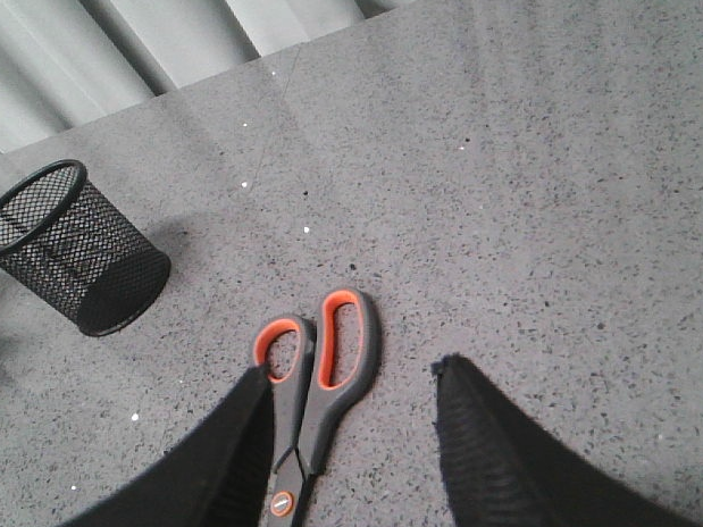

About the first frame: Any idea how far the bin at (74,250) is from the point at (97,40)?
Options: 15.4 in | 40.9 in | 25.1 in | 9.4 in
15.4 in
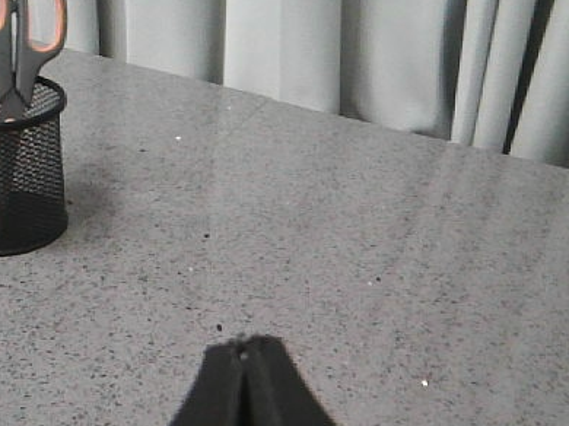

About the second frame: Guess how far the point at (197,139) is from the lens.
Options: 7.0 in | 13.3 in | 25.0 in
25.0 in
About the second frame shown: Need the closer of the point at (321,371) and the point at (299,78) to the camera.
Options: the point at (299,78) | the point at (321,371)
the point at (321,371)
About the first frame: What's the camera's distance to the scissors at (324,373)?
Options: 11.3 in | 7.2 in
11.3 in
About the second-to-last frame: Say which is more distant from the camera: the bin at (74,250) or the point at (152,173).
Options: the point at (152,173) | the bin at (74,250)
the point at (152,173)
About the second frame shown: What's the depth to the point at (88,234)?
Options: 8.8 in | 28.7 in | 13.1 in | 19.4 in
19.4 in
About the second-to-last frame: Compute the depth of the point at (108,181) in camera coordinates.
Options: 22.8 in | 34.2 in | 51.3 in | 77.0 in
22.8 in
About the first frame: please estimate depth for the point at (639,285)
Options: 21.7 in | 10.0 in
10.0 in
